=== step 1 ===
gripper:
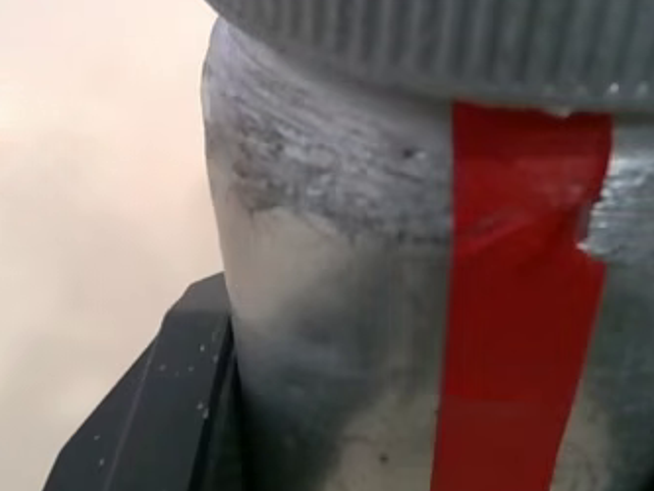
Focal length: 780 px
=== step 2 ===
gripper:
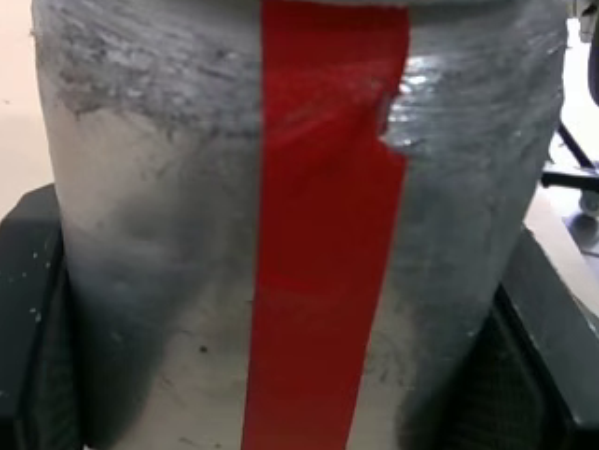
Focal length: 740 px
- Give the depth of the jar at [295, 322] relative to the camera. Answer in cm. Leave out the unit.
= 6.0
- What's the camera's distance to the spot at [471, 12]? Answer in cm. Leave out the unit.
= 5.6
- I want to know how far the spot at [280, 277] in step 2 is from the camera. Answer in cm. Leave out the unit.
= 5.8
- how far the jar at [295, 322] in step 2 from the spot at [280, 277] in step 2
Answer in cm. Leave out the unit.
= 0.4
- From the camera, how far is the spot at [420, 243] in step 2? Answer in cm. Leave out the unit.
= 5.9
